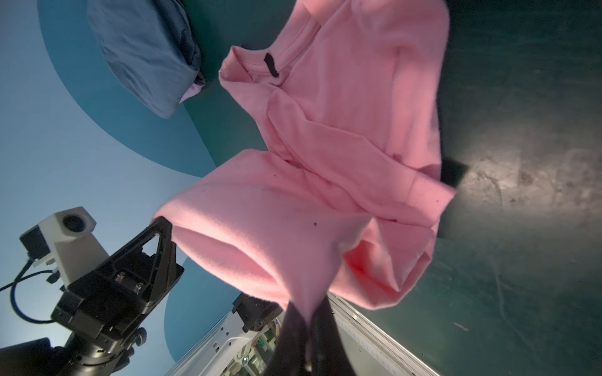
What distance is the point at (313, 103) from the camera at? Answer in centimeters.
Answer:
17.8
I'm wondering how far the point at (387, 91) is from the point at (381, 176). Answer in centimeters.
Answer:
5.6
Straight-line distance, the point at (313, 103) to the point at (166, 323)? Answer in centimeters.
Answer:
81.3
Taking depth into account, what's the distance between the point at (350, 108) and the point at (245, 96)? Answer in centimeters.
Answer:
11.4
